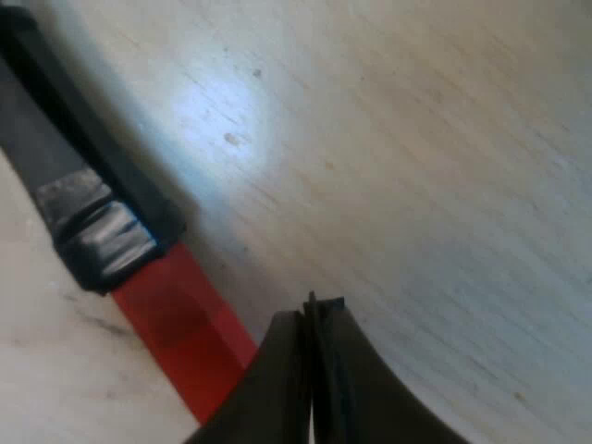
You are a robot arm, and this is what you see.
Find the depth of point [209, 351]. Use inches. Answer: 6.0 inches
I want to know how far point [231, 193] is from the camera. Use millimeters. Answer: 168 millimeters
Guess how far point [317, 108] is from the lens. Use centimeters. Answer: 16.2 centimeters
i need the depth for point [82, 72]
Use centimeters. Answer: 16.0 centimeters
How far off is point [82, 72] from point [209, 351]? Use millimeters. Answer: 85 millimeters
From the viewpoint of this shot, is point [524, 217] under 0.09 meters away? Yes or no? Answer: No
